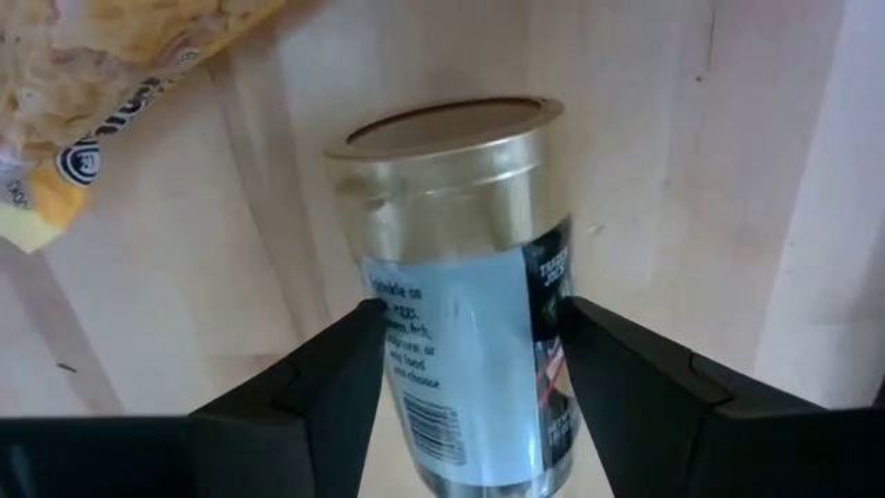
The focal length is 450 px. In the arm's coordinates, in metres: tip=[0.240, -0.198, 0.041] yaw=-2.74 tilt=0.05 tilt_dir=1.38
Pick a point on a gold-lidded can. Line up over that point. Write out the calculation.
Gold-lidded can: at (470, 345)
Spot straight below the gripper: (482, 323)
Error right in the picture ≈ -0.004 m
Error up in the picture ≈ -0.001 m
Picture right, in the arm's axes = (cos(yaw), sin(yaw)) = (cos(-2.74), sin(-2.74)) = (-0.920, -0.391)
Picture up, in the arm's axes = (-sin(yaw), cos(yaw)) = (0.391, -0.920)
Move = error right * picture right + error up * picture up = -0.004 * (-0.920, -0.391) + (-0.001) * (0.391, -0.920) = (0.003, 0.002) m
Target = tip + move = (0.240, -0.198) + (0.003, 0.002) = (0.243, -0.196) m
Length of the move = sqrt(0.003^2 + 0.002^2) = 0.004 m
Lined up before moving (within 0.02 m)? 0.004 < 0.02, so yes
